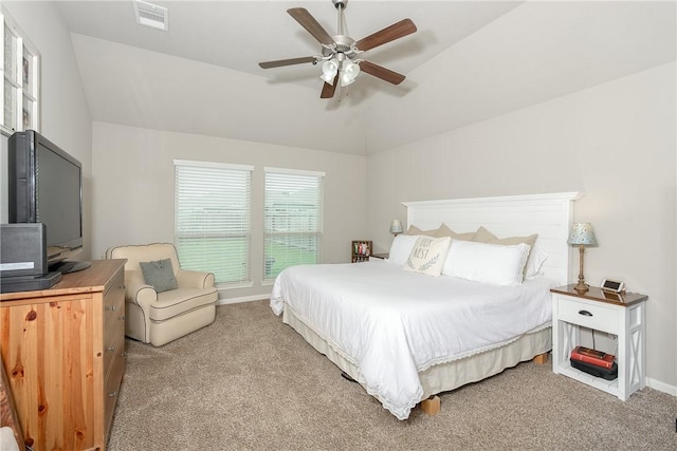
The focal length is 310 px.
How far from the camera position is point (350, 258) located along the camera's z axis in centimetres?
577

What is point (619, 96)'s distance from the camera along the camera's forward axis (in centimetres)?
262

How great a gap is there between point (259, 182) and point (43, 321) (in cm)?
362

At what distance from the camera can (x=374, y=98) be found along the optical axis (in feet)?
14.8

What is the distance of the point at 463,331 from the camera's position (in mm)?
2174

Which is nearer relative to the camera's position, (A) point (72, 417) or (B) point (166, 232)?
(A) point (72, 417)

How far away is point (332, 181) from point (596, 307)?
13.3 ft

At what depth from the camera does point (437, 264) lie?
3.20 metres

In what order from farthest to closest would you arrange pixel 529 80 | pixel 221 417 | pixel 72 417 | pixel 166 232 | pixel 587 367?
pixel 166 232 > pixel 529 80 > pixel 587 367 > pixel 221 417 > pixel 72 417

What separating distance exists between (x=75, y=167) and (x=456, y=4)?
3.26 m

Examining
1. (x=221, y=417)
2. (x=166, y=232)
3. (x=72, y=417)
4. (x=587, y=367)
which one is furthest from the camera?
(x=166, y=232)

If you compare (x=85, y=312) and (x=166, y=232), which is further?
(x=166, y=232)

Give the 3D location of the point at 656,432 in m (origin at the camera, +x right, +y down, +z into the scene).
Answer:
(1.92, 1.25, 1.90)

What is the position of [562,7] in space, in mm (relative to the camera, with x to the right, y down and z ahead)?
(1710, -1665, 2402)

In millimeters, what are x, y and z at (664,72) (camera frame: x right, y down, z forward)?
(2474, -1163, 2383)

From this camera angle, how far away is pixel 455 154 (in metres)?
4.12

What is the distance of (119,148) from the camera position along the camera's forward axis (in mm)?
4062

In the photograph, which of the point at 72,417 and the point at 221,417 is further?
the point at 221,417

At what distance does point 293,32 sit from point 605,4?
2.48 metres

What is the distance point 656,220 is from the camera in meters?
2.42

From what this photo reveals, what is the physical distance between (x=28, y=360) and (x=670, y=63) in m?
4.41

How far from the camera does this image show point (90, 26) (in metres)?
2.96

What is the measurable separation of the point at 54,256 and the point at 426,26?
131 inches
